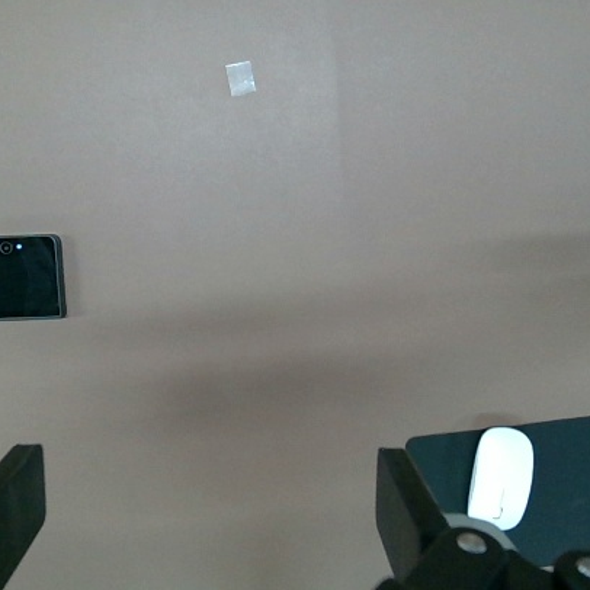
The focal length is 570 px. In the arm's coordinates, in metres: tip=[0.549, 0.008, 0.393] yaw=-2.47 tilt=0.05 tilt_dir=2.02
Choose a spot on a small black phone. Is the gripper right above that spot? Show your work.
Small black phone: pixel (21, 263)
Going straight down, the gripper lands at: (241, 255)
Offset right in the picture ≈ -0.219 m
Offset up in the picture ≈ -0.004 m
Picture right, in the arm's axes = (cos(yaw), sin(yaw)) = (cos(-2.47), sin(-2.47)) = (-0.783, -0.622)
Picture up, in the arm's axes = (-sin(yaw), cos(yaw)) = (0.622, -0.783)
Move = offset right × picture right + offset up × picture up = -0.219 × (-0.783, -0.622) + (-0.004) × (0.622, -0.783) = (0.169, 0.139) m
Goal = tip + move = (0.549, 0.008) + (0.169, 0.139) = (0.718, 0.147) m
Distance to move = √(0.169² + 0.139²) = 0.219 m
Lined up (within 0.02 m)? 0.219 ≥ 0.02, so no
